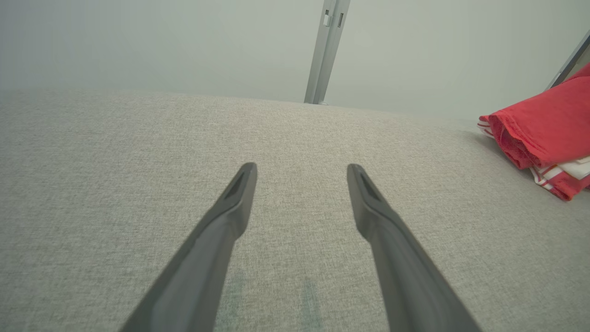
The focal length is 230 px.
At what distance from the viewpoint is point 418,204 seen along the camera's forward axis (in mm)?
225

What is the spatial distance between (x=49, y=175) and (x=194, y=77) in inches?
20.16

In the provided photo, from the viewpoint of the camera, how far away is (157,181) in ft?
0.628

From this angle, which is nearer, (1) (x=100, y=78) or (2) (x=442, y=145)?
(2) (x=442, y=145)

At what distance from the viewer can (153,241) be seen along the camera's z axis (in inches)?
5.98

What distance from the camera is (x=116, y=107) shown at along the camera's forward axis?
280 millimetres

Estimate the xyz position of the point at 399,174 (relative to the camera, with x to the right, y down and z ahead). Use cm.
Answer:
(12.2, 1.8, 25.8)

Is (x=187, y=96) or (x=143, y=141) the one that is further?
(x=187, y=96)

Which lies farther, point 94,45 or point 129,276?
point 94,45

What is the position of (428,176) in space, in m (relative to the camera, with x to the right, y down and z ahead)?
(0.160, 0.022, 0.265)

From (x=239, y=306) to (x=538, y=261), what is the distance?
10.85 inches

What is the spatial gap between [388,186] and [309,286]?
0.138m

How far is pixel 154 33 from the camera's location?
1.767 feet

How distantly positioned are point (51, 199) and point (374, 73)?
0.783m

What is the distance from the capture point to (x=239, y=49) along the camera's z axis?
602 millimetres

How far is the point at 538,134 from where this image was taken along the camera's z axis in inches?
12.63

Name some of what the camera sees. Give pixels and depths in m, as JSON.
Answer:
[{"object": "grey metal post", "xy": [325, 50], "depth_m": 0.653}, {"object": "plain pale wall", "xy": [138, 41], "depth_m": 0.542}]

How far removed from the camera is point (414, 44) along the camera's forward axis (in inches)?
27.28
